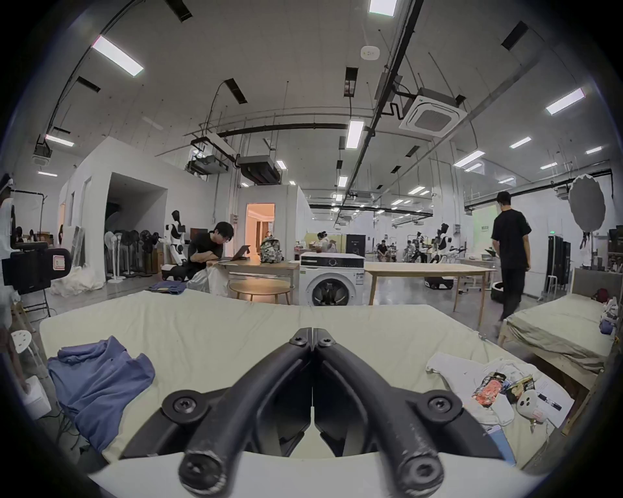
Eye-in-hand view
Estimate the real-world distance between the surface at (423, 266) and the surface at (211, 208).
6.72 m.

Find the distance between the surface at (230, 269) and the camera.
1.80 m.

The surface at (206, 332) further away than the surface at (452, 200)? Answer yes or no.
No.

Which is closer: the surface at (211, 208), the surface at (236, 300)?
The surface at (236, 300).

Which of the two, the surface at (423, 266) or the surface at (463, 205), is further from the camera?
The surface at (463, 205).

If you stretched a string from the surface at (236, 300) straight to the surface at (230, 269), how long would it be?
0.78 m.

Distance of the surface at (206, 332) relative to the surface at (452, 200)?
7.54 m.

